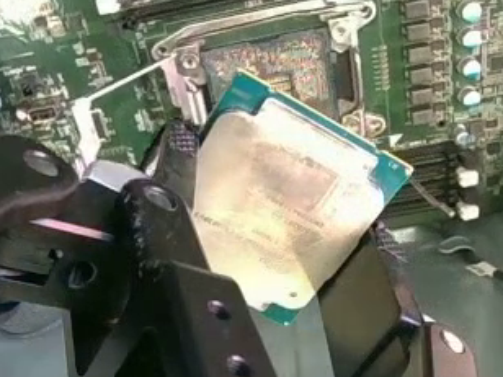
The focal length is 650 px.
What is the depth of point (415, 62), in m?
0.30
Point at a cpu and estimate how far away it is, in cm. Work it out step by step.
Position in the image: (273, 198)
Edges: (196, 156), (354, 249)
Span in pixels = sqrt((354 - 196)^2 + (249 - 156)^2) = 183 px
Physical span: about 4.2 cm
Distance from the camera = focal length * physical span / span in pixels = 650 * 4.2 / 183 = 14.9 cm
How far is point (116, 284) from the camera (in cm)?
10.7
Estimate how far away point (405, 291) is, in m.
0.13
